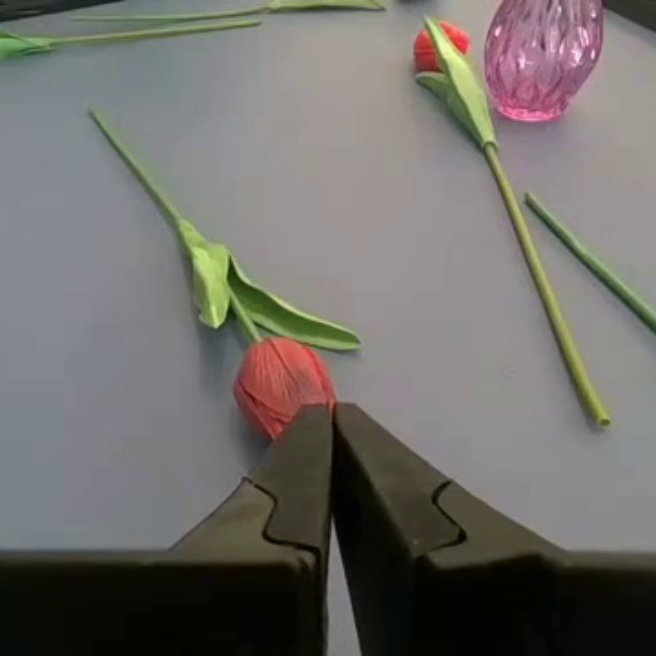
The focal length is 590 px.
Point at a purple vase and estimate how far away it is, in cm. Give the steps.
Pixel: (545, 35)
Edge pixels: (485, 61), (596, 61)
Size in pixels = 596 - 485 = 111 px
Physical size: about 5.8 cm
Distance from the camera = focal length * physical size / size in pixels = 590 * 5.8 / 111 = 30.8 cm
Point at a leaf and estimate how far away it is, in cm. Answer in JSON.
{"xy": [274, 312], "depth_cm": 24.1}
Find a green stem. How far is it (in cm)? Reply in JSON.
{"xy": [578, 370], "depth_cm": 21.0}
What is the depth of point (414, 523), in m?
0.063
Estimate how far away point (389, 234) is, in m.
0.282
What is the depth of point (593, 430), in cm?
19.3
